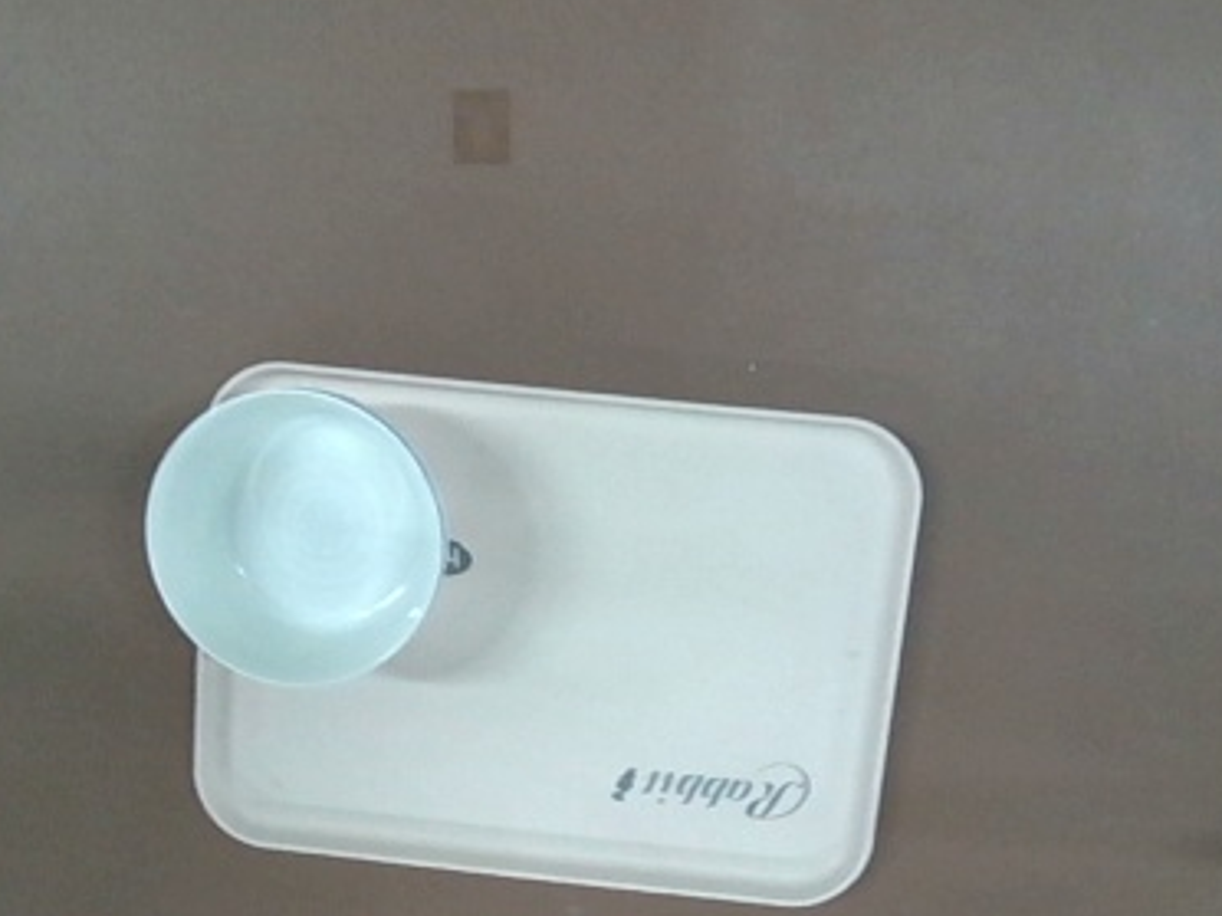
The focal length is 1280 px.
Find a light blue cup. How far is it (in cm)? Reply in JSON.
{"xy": [297, 520], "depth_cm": 54.9}
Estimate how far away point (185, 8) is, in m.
0.524
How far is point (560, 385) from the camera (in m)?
0.545
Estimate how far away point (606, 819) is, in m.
0.580
